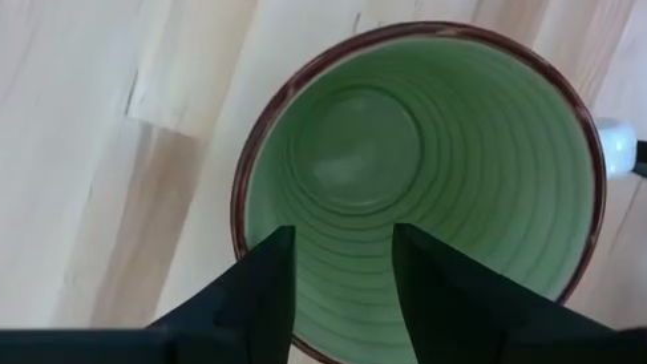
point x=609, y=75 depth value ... 223mm
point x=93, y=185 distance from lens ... 185mm
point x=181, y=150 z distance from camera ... 190mm
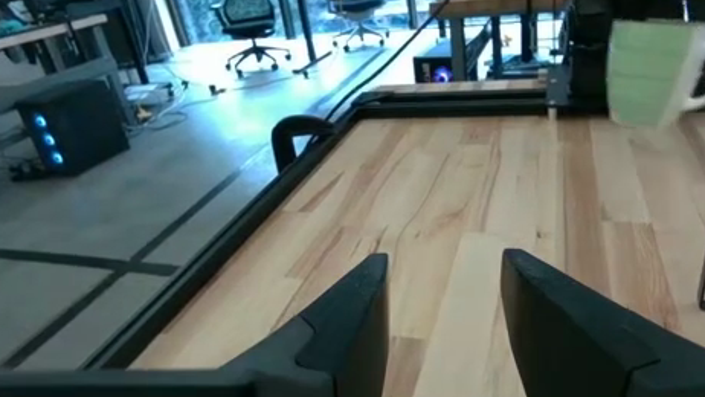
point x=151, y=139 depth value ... 3569mm
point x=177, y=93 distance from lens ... 4503mm
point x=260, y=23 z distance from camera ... 4926mm
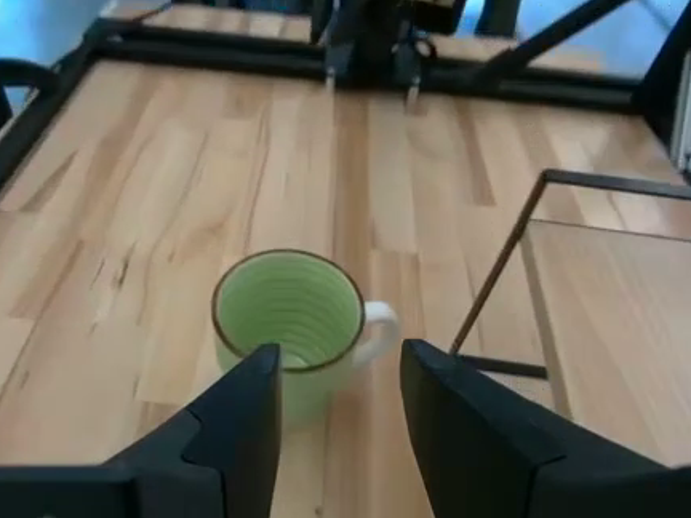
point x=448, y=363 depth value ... 95mm
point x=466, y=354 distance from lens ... 422mm
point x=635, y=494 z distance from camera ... 45mm
